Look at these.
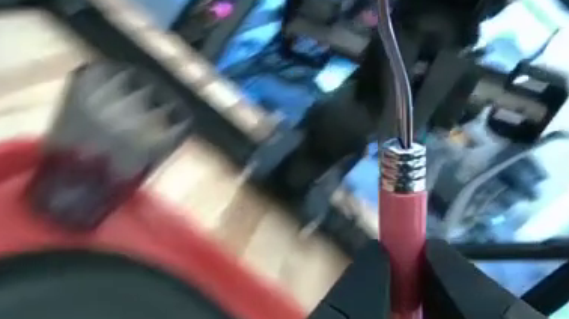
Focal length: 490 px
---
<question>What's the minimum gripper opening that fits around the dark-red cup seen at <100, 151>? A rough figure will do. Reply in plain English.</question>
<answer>Roughly 78mm.</answer>
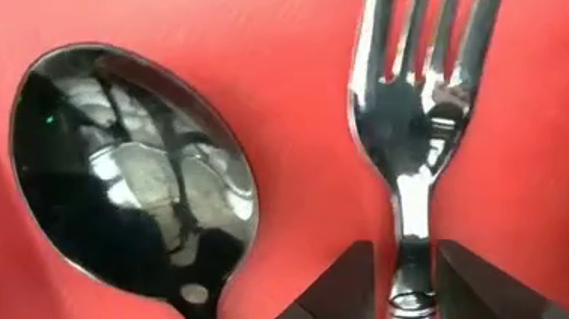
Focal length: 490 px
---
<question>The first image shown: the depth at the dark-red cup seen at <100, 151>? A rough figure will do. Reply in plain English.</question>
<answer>352mm, roughly.</answer>
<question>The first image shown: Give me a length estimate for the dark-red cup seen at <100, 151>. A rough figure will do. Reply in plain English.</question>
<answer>I'd say 131mm.</answer>
